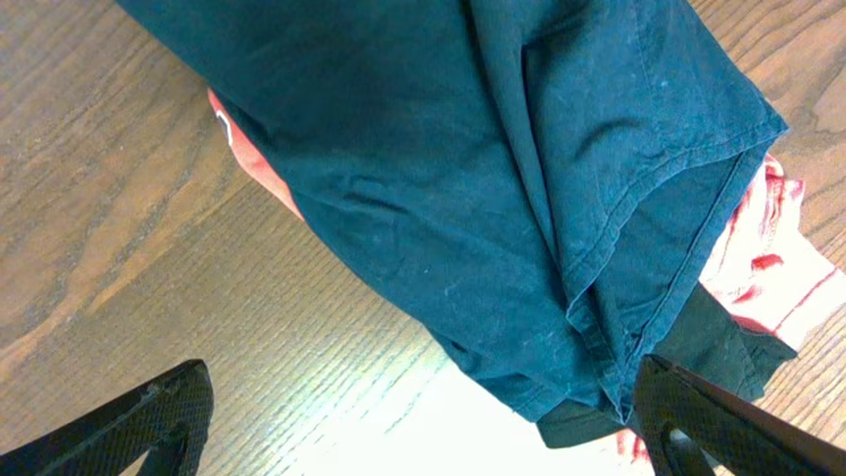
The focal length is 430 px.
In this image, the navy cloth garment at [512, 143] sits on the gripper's right.
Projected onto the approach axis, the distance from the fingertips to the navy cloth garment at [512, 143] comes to 6 in.
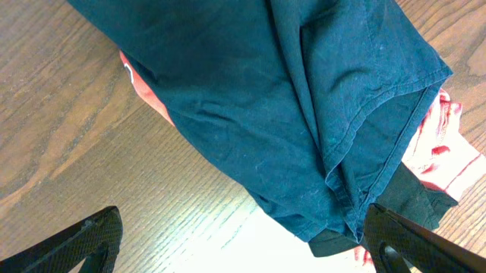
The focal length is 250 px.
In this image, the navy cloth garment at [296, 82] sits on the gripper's right.
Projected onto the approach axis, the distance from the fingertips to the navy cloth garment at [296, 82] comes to 6 in.
